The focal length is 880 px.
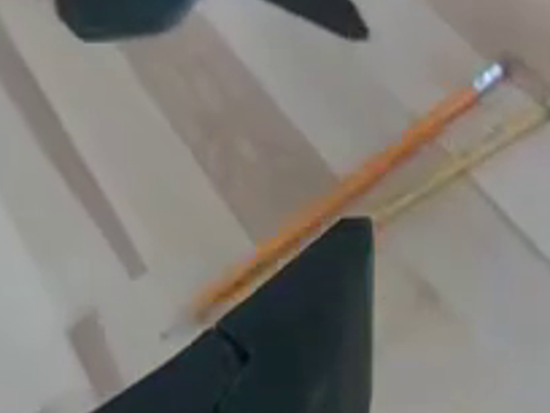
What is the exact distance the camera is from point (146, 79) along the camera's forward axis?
457mm

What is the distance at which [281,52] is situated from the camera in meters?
0.436

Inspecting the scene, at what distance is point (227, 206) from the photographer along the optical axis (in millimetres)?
405

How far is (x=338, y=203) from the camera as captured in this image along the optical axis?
385 mm

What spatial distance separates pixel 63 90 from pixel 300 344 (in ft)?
1.384

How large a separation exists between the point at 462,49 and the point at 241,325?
1.135ft

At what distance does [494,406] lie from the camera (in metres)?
0.327

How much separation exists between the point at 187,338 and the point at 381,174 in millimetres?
108

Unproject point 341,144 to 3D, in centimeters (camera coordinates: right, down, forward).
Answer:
(3.1, -2.9, 40.0)

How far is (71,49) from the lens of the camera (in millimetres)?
486

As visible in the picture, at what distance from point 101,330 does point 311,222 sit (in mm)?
102

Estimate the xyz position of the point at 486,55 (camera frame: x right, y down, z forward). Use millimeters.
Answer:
(99, -70, 394)

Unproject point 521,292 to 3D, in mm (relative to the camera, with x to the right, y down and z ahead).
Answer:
(98, 34, 342)

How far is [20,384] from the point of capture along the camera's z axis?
401 millimetres

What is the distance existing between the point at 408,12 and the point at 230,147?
0.358 ft

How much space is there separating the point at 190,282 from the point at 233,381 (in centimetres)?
32.9

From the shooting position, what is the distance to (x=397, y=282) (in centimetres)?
36.1

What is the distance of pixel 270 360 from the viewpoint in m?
0.071
